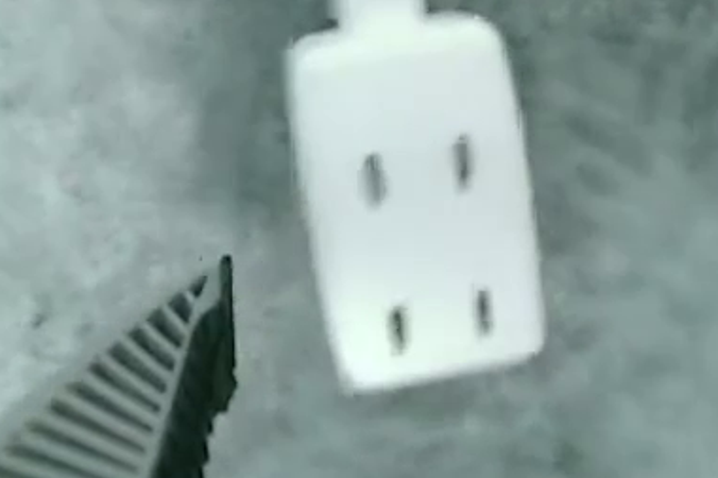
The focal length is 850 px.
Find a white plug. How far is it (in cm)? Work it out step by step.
Location: (405, 112)
Edges: (300, 195), (525, 155)
Apparent span = sqrt((525 - 300)**2 + (195 - 155)**2) = 229 px
True span ~ 3.0 cm
Distance = focal length * true span / apparent span = 850 * 3.0 / 229 = 11.1 cm
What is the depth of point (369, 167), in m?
0.110
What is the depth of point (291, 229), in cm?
13.5
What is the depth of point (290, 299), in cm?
13.9
